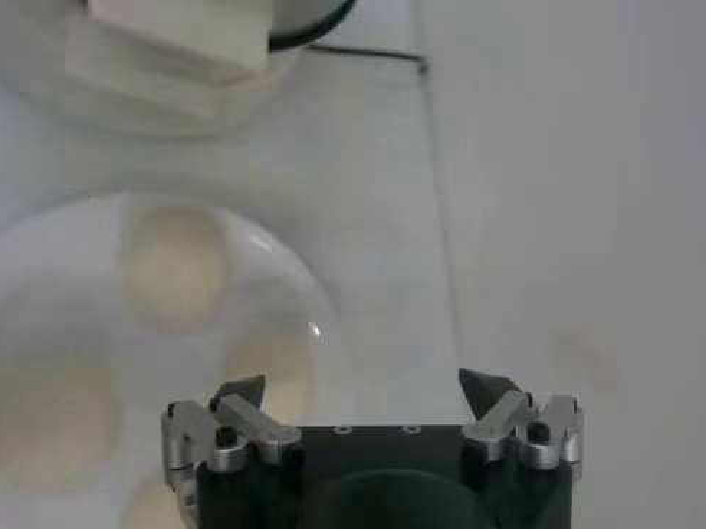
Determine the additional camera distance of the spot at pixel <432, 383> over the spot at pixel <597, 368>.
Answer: ~9.5 cm
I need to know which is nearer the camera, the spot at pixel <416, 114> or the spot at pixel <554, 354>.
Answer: the spot at pixel <554, 354>
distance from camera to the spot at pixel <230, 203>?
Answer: ~42.8 cm
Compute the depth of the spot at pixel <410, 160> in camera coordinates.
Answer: ~57.2 cm
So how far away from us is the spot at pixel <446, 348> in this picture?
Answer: ~53.7 cm
